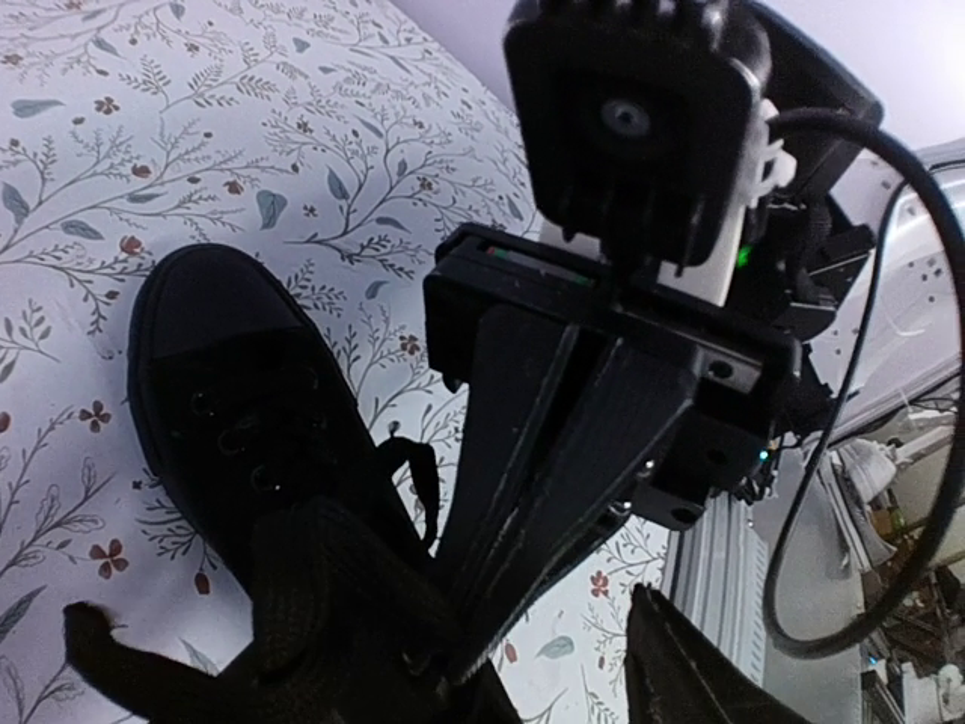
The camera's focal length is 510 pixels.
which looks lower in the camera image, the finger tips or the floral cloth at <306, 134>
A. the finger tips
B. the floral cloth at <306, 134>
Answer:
A.
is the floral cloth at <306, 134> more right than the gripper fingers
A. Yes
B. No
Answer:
B.
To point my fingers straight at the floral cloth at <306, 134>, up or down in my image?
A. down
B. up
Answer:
B.
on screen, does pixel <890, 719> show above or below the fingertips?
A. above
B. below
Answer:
B.
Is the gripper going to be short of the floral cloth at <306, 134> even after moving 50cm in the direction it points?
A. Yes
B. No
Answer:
B.
